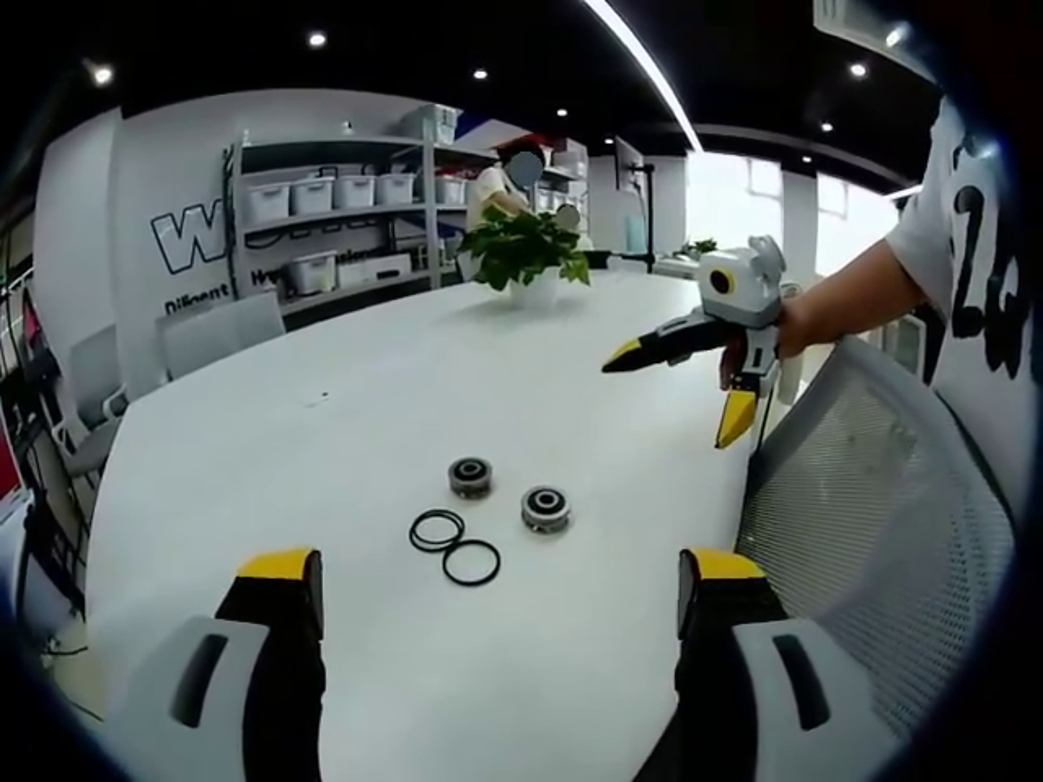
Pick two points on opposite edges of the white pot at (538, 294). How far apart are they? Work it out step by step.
Physical size: about 14.5 cm
Edge pixels: (510, 294), (560, 286)
Size in the image = sqrt((560 - 510)^2 + (294 - 286)^2) = 51 px
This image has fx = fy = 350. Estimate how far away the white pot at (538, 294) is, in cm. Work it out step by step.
Depth = focal length * physical size / size in the image = 350 * 14.5 / 51 = 99.5 cm
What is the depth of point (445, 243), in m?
2.84
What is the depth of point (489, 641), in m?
0.18
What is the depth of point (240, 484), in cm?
30.5
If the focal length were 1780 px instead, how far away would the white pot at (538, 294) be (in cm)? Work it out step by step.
Depth = focal length * physical size / size in the image = 1780 * 14.5 / 51 = 506.1 cm
